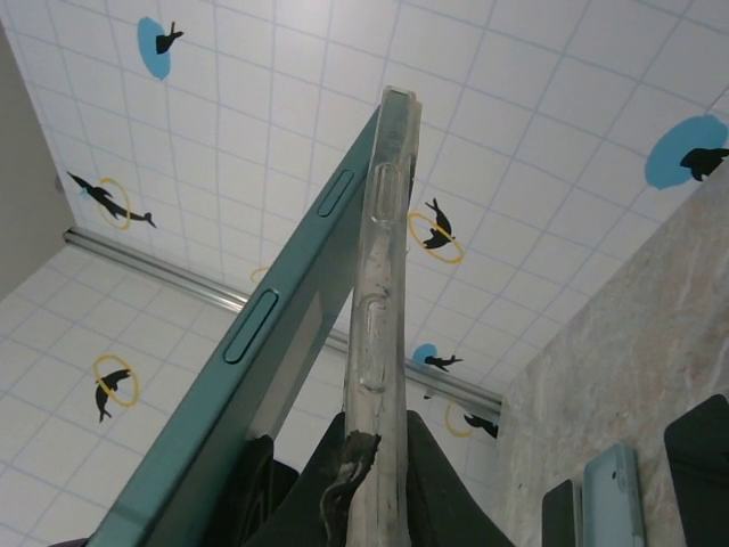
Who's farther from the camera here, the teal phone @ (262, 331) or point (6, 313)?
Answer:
Point (6, 313)
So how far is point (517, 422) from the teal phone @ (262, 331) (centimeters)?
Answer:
70.6cm
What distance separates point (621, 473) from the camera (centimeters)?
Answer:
41.4cm
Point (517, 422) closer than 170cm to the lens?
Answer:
Yep
